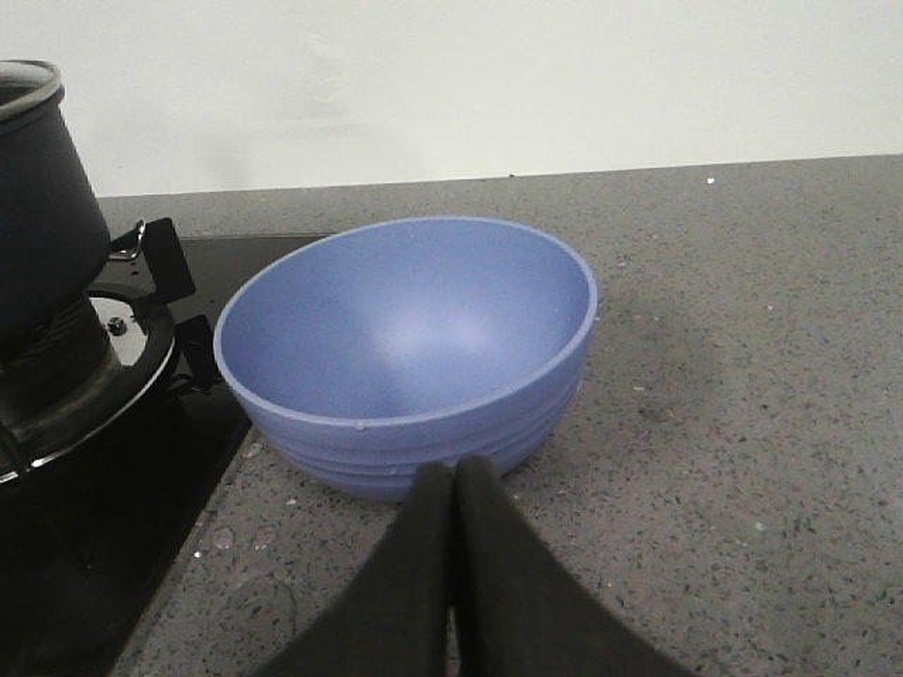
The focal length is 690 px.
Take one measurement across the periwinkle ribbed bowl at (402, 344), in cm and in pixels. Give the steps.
True size ≈ 12.8 cm
Edge pixels: (239, 400), (596, 306)
Apparent size = √((596 − 239)² + (400 − 306)²) = 369 px
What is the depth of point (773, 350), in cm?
33.3
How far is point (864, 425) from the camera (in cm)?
28.6
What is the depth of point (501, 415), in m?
0.22
